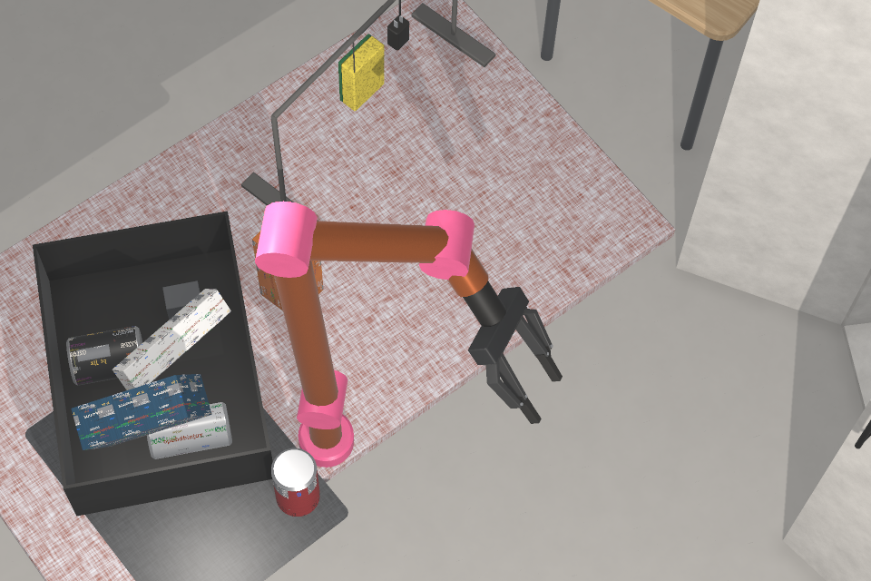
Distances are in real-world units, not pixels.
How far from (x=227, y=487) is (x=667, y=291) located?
1.405 metres

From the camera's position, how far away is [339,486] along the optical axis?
142.41 inches

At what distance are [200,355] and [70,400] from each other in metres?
0.210

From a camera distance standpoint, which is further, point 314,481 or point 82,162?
point 82,162

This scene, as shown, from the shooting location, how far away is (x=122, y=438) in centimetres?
257.5

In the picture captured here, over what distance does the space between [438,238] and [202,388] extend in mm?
533

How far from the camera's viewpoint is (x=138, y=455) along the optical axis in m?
2.724

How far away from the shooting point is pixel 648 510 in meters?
3.607

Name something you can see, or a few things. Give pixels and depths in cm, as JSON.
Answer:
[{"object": "can", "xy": [296, 482], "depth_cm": 258.4}]

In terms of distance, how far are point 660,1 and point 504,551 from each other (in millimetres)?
1136

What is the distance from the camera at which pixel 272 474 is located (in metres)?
2.591

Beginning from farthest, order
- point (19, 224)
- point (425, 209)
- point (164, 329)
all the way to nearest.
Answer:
point (19, 224)
point (425, 209)
point (164, 329)

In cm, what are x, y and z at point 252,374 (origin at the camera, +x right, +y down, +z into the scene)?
(-28.2, 13.0, 278.5)

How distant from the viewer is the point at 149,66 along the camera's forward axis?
403.9 centimetres

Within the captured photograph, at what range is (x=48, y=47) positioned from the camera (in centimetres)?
405.5

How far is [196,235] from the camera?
9.235ft

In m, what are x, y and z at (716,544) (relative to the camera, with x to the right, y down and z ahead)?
(0.558, 0.503, 3.580)

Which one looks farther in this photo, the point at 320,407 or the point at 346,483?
the point at 346,483
